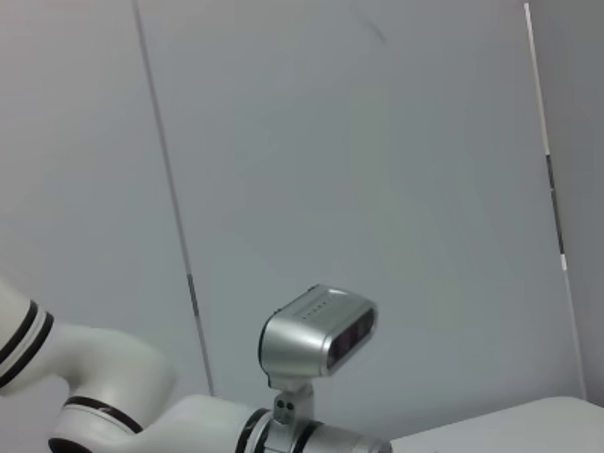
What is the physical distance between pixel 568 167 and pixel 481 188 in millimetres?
97

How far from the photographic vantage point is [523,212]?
1.031 metres

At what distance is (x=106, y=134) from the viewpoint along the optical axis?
89.5 cm

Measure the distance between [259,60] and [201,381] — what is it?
33.1cm

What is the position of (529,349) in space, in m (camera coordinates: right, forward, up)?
(0.262, 1.039, -0.143)

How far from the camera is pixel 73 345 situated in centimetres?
61.3

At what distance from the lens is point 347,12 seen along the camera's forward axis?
3.142 ft

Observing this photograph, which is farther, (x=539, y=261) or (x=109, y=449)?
(x=539, y=261)

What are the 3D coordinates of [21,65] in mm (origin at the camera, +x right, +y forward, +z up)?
(-260, 873, 150)

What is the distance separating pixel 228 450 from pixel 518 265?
0.565m

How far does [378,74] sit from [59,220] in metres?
0.360

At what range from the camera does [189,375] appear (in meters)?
0.926

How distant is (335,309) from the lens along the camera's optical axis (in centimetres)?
55.8

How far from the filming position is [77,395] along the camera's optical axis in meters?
0.601

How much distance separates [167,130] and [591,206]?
17.72 inches

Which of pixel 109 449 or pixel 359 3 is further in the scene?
pixel 359 3

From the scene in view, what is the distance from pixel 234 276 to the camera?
936 mm

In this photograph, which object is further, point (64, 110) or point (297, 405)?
point (64, 110)

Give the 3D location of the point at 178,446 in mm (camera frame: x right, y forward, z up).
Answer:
(-77, 569, -137)

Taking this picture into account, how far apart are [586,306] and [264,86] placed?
0.435 metres

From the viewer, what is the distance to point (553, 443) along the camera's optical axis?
2.915ft
